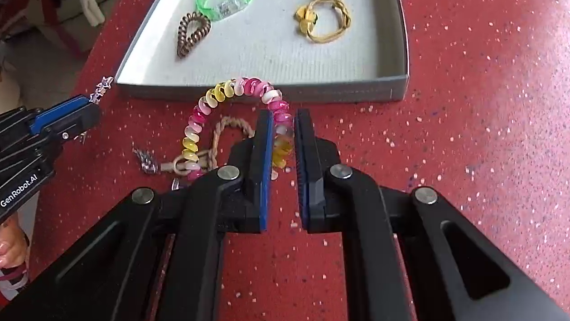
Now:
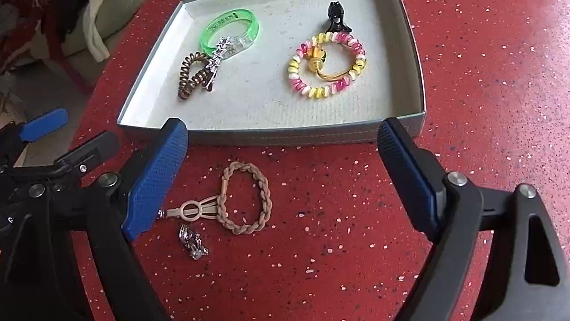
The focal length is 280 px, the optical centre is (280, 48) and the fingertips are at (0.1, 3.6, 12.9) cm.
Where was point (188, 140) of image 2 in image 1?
[183, 96]
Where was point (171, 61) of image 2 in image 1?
[168, 21]
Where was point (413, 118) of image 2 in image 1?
[396, 81]
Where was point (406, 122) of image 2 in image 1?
[389, 84]
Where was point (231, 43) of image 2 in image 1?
[226, 4]
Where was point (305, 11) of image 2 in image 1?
out of view
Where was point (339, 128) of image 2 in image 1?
[325, 87]
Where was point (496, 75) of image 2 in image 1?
[481, 49]
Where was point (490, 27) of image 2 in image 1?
[479, 4]
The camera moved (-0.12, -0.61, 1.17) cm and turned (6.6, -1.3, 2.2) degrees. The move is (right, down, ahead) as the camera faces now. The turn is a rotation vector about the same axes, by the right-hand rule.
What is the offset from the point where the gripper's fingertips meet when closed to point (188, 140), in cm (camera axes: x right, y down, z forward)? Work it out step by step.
Match in image 1: (183, 96)
Lens distortion: small
With the camera's turn undone = (183, 96) rotated by (-6.6, 1.3, -2.2) degrees = (190, 133)
Disparity in y = 133 − 140 = -7 px, too small to triangulate
Estimated depth ≈ 23.4 cm
Right of the camera ≈ -8.4 cm
Down from the camera ≈ 8.3 cm
Offset = (right, down, depth) − fingertips = (-8.4, 8.3, 23.4) − (0.1, 3.6, 12.9) = (-8.5, 4.7, 10.5) cm
Between the fingers? no
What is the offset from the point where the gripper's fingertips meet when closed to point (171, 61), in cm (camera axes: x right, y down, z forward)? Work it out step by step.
Match in image 1: (168, 21)
Lens distortion: small
With the camera's turn undone = (168, 21) rotated by (-6.6, 1.3, -2.2) degrees = (175, 58)
Disparity in x = 175 − 171 = 4 px, too small to triangulate
Estimated depth ≈ 34.6 cm
Right of the camera ≈ -14.3 cm
Down from the camera ≈ 1.8 cm
Offset = (right, down, depth) − fingertips = (-14.3, 1.8, 34.6) − (0.1, 3.6, 12.9) = (-14.4, -1.8, 21.7) cm
Between the fingers? no
